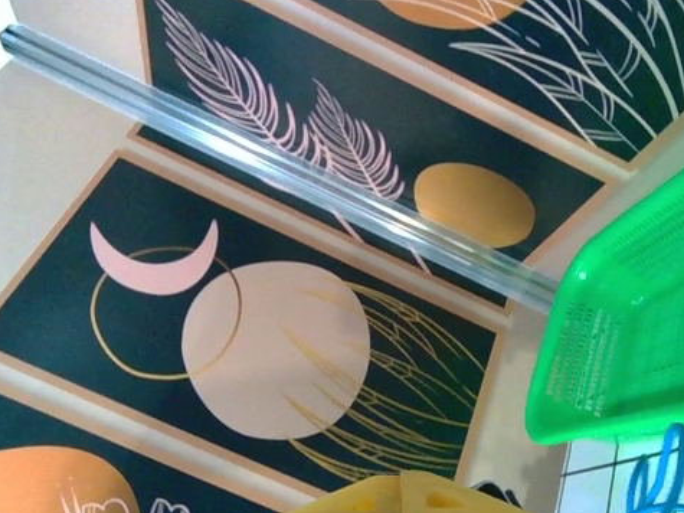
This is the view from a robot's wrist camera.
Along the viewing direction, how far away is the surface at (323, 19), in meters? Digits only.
0.658
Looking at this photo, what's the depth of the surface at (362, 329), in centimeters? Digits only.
80.4
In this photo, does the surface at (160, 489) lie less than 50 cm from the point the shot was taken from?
no
